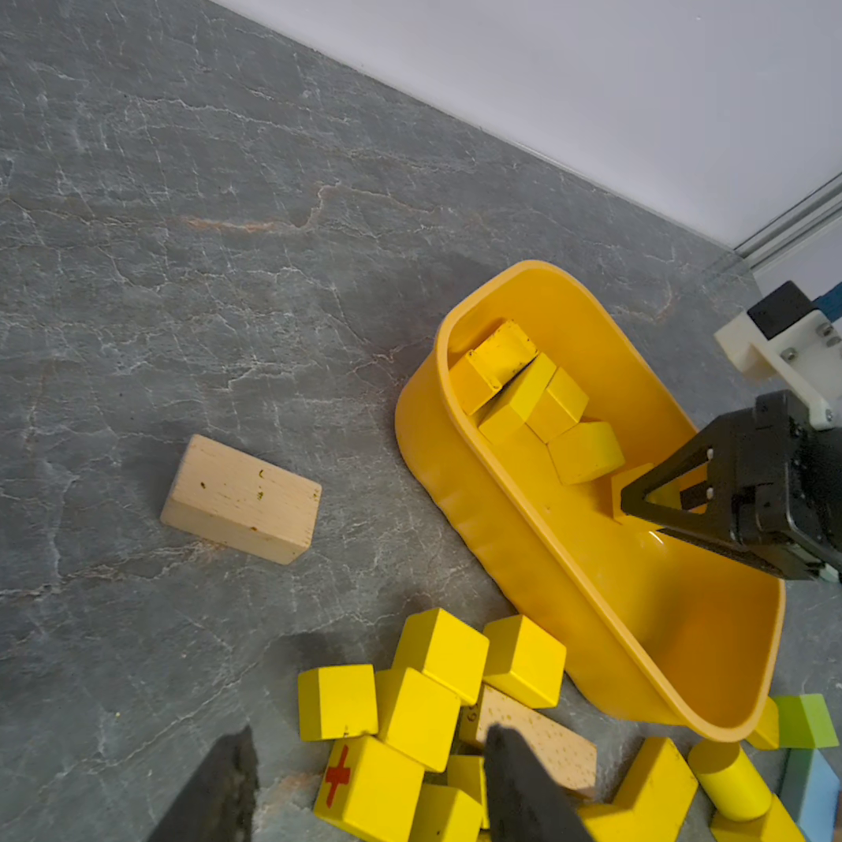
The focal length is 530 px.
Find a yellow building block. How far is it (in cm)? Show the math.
Position in the image: (368, 792)
Edges: (324, 775), (416, 803)
Span in pixels = sqrt((416 - 324)^2 + (803 - 775)^2) = 96 px
Actual span: about 3.7 cm
Distance from the camera = focal length * actual span / span in pixels = 530 * 3.7 / 96 = 20.4 cm
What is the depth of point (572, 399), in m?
0.339
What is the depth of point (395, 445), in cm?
30.3
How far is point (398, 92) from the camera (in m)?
0.443
